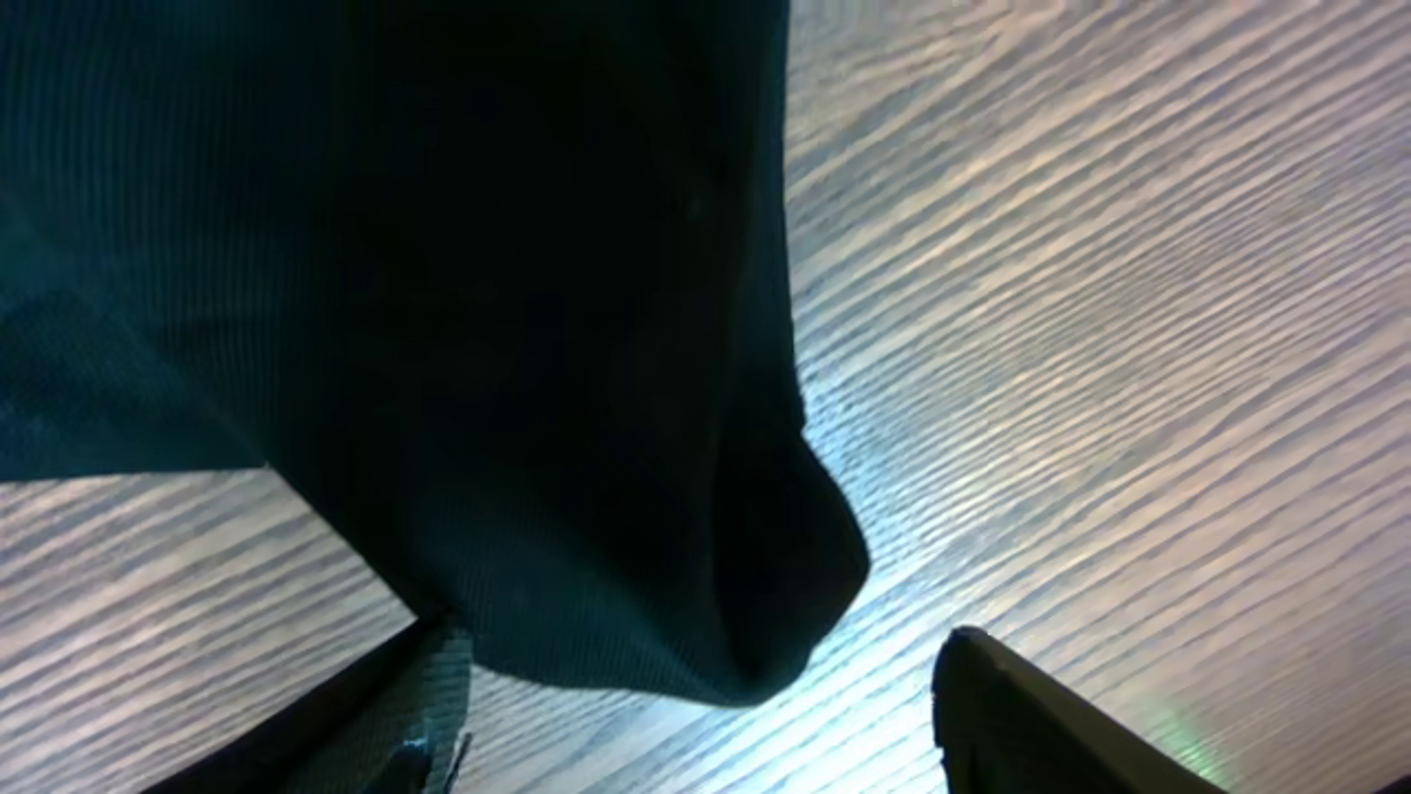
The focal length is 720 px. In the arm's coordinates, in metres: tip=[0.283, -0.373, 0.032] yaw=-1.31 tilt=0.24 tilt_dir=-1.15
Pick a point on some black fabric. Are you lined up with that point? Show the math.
Black fabric: pixel (393, 272)
Going straight down, the gripper lands at: (699, 643)
Error right in the picture ≈ -0.033 m
Error up in the picture ≈ 0.048 m
Picture right, in the arm's axes = (cos(yaw), sin(yaw)) = (cos(-1.31), sin(-1.31)) = (0.258, -0.966)
Picture up, in the arm's axes = (-sin(yaw), cos(yaw)) = (0.966, 0.258)
Move = error right × picture right + error up × picture up = -0.033 × (0.258, -0.966) + 0.048 × (0.966, 0.258) = (0.038, 0.044) m
Goal = tip + move = (0.283, -0.373) + (0.038, 0.044) = (0.321, -0.329) m
Length of the move = √(0.038² + 0.044²) = 0.058 m
Lined up (within 0.02 m)? 0.058 ≥ 0.02, so no
